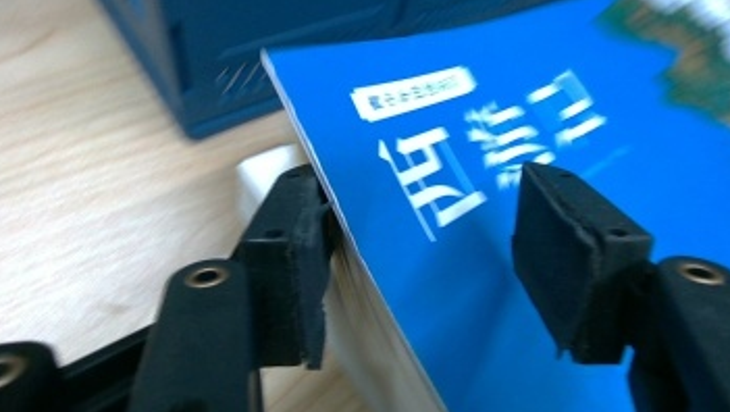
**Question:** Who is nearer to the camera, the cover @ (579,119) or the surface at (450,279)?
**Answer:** The surface at (450,279).

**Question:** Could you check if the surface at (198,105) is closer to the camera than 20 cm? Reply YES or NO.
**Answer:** YES.

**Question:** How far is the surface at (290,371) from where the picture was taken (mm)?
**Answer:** About 130 mm.

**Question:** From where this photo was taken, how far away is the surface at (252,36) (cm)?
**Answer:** About 14 cm.

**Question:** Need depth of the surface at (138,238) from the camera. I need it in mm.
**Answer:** About 141 mm.

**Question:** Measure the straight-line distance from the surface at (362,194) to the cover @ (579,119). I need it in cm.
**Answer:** About 10 cm.

